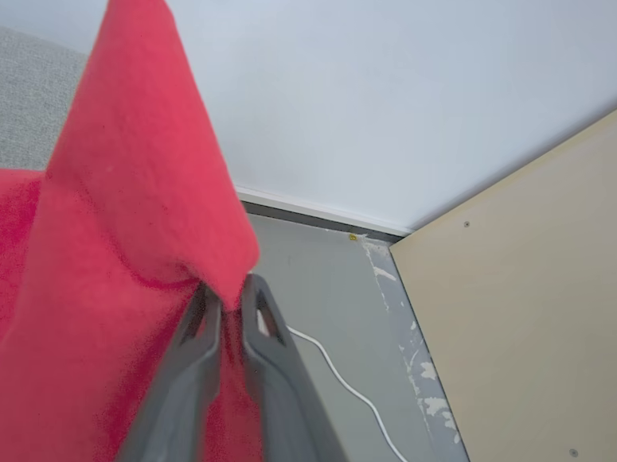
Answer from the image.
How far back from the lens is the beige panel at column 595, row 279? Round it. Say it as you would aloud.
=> seventy-nine centimetres
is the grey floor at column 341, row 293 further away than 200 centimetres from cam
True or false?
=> false
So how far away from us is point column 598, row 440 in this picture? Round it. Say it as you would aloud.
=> seventy-two centimetres
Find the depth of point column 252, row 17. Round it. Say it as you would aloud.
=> fifty centimetres
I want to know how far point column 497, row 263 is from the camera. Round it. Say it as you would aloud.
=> ninety-three centimetres
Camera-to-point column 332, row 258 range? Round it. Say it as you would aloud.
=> ninety-seven centimetres
